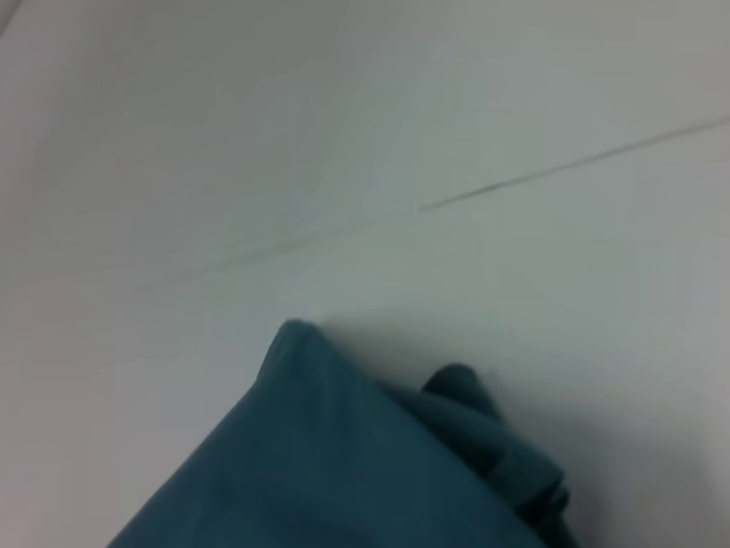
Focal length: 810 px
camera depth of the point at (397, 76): 46.4 centimeters
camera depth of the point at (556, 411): 28.1 centimeters
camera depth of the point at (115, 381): 44.7 centimeters
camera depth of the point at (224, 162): 52.2 centimeters
